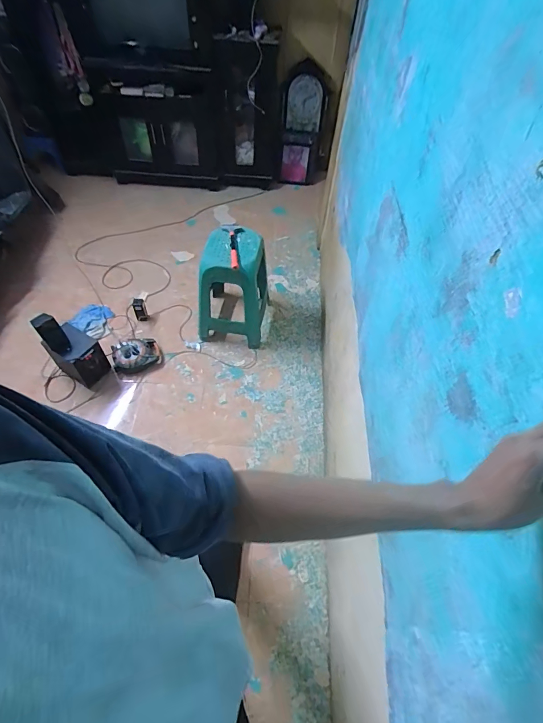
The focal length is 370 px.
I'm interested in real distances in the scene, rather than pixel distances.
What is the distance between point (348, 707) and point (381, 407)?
2.843 feet

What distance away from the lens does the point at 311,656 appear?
4.177ft

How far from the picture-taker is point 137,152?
2420 millimetres

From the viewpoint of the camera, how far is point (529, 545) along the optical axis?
1.377 feet

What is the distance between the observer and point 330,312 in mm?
1803

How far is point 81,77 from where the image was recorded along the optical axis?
2.020 meters

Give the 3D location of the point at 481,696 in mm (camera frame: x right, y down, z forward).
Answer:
(272, 435, 486)

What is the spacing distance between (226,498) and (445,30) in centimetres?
101.5

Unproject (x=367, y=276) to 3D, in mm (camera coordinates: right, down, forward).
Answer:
(305, -271, 1191)

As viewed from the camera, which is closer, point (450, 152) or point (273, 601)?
point (450, 152)

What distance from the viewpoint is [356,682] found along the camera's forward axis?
3.598 ft

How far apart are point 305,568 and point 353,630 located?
10.24 inches

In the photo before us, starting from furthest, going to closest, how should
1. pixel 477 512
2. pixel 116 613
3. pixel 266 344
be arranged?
pixel 266 344 > pixel 477 512 > pixel 116 613

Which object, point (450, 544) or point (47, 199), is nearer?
point (450, 544)

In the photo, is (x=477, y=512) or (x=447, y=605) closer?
(x=477, y=512)

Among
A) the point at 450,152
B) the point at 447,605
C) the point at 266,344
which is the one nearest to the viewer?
the point at 447,605

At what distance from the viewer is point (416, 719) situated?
0.643 m

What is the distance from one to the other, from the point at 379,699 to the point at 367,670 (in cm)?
7.6

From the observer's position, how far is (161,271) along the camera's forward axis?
90.64 inches

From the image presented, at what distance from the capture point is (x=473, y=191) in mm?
600

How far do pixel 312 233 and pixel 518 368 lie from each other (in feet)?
7.328

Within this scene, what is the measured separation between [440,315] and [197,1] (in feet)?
8.040

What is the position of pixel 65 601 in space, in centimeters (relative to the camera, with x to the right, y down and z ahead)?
(-11.1, 13.0, 20.2)
